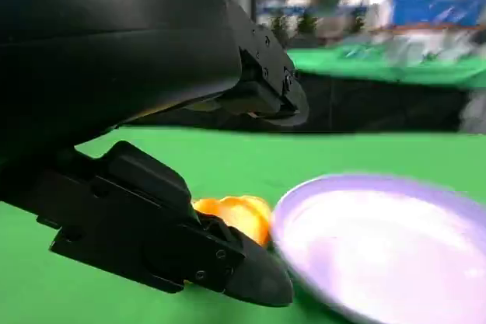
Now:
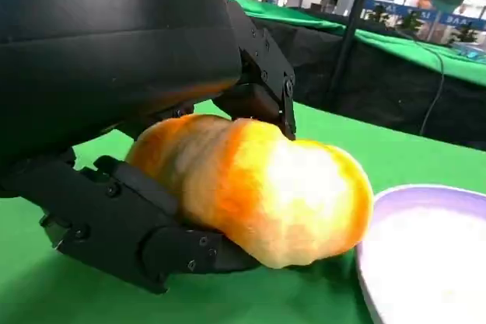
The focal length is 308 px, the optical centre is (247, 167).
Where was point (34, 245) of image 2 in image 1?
[88, 294]
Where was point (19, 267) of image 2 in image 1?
[85, 308]
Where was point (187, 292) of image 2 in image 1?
[192, 290]
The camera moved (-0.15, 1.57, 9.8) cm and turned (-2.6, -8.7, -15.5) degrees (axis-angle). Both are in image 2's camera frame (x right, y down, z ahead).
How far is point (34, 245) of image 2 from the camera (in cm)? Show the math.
In image 1: (88, 294)
Lens distortion: small
Corrected for the turn = (88, 294) rotated by (2.6, 8.7, 15.5) degrees = (121, 233)
Shift in x = 121 - 34 = 87 px
Pixels from centre = 121 - 247 = -126 px
Depth = (focal length * move right - pixels from centre * move ahead) / shift = (308 * (-0.15) - (-126) * 9.8) / 87 = (-46.2 - (-1234.8)) / 87 = 1188.6 / 87 = 13.7 cm
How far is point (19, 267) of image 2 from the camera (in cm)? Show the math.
In image 1: (85, 308)
Lens distortion: small
Corrected for the turn = (85, 308) rotated by (2.6, 8.7, 15.5) degrees = (116, 244)
Shift in x = 116 - 19 = 97 px
Pixels from centre = 116 - 247 = -131 px
Depth = (focal length * move right - pixels from centre * move ahead) / shift = (308 * (-0.15) - (-131) * 9.8) / 97 = (-46.2 - (-1283.8)) / 97 = 1237.6 / 97 = 12.8 cm
